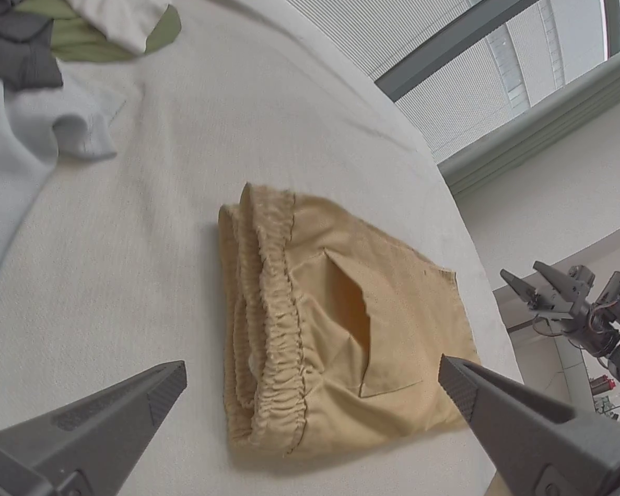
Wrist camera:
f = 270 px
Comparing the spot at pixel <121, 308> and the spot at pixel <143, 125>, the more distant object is the spot at pixel <143, 125>.
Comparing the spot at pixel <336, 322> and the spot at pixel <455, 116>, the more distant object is the spot at pixel <455, 116>.
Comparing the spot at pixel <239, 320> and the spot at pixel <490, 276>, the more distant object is the spot at pixel <490, 276>.
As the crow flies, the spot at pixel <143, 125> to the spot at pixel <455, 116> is 172.0 centimeters.
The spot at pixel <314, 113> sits 39.1 centimeters from the camera.
